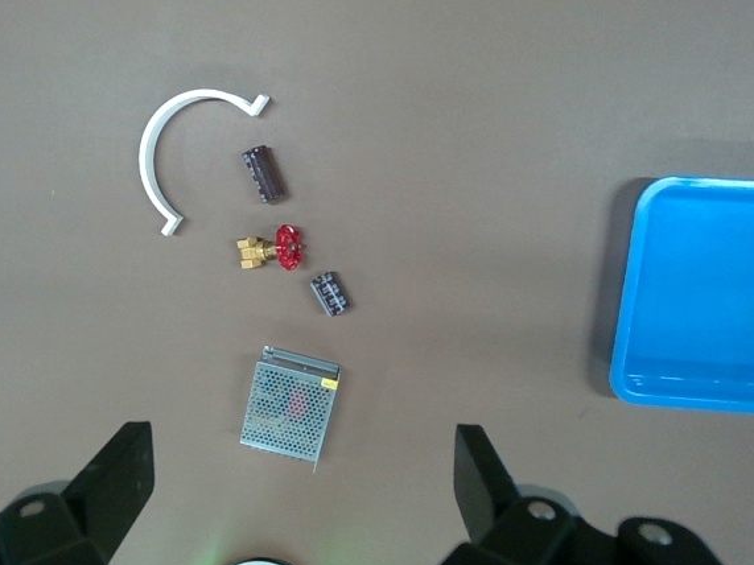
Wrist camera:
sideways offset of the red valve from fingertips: left 4.3 cm
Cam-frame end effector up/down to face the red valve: up
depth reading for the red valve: 57.3 cm
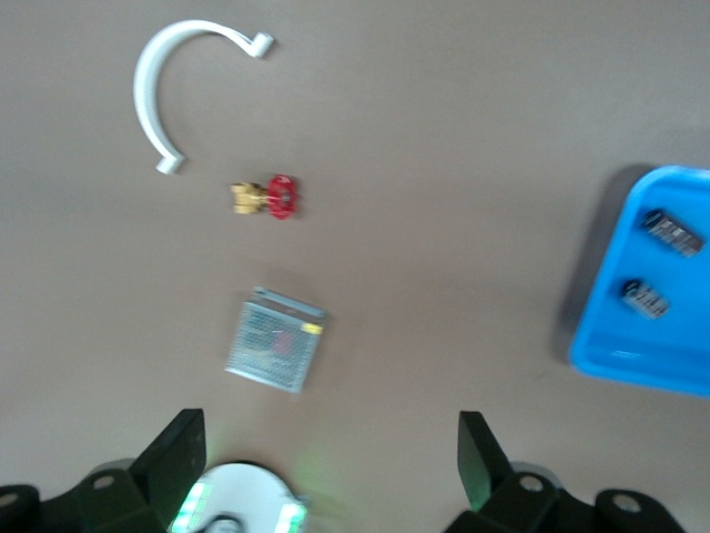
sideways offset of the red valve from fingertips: left 7.6 cm
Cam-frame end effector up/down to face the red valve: up
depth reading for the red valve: 48.6 cm
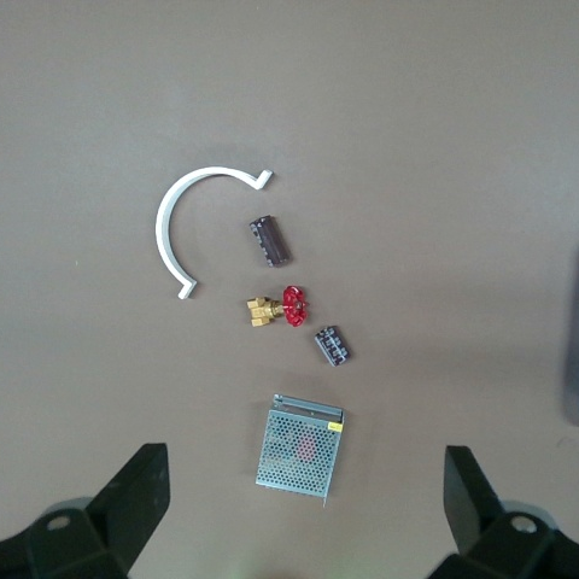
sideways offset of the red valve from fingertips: left 4.0 cm
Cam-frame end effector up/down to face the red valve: up
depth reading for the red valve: 58.3 cm
